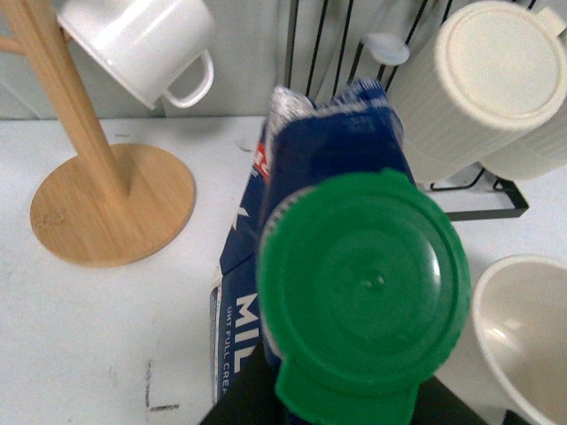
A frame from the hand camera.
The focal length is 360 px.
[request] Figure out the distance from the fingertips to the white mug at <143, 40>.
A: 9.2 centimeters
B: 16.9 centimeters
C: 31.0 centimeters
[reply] B: 16.9 centimeters
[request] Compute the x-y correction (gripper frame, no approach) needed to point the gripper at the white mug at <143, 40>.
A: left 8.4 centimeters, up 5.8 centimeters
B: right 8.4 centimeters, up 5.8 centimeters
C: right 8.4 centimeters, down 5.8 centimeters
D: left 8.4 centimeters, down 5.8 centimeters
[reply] A: left 8.4 centimeters, up 5.8 centimeters
